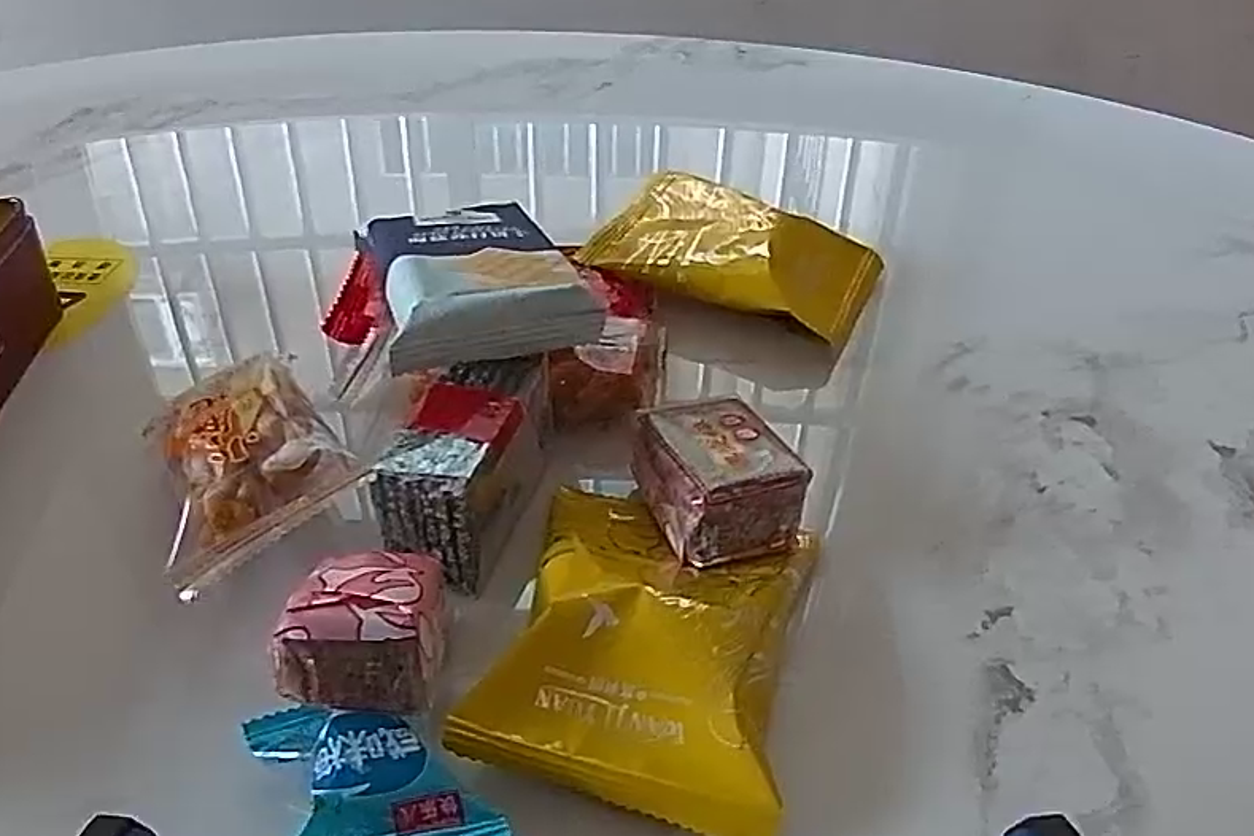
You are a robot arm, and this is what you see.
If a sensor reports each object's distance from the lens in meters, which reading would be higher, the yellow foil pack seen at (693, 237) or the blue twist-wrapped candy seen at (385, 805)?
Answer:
the yellow foil pack
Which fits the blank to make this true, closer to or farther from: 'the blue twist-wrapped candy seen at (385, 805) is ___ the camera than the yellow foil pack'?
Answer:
closer to
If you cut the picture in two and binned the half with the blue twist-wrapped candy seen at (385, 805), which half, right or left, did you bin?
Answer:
left
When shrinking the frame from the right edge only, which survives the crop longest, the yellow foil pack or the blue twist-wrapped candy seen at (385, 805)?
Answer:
the blue twist-wrapped candy
